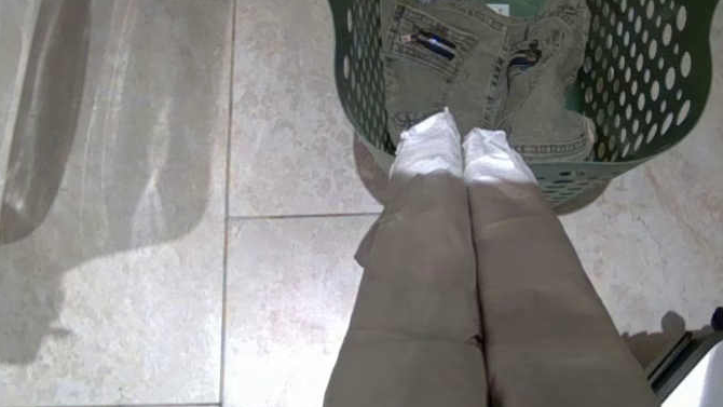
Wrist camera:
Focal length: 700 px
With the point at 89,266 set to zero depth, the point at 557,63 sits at -12.4 cm.
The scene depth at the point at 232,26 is 86.0 cm.
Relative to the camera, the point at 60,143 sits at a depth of 83.9 cm.
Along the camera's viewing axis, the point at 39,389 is 77.8 cm out.
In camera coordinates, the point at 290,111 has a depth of 83.1 cm.
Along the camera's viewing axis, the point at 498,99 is 76.8 cm out.
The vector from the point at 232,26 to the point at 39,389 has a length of 46.6 cm.
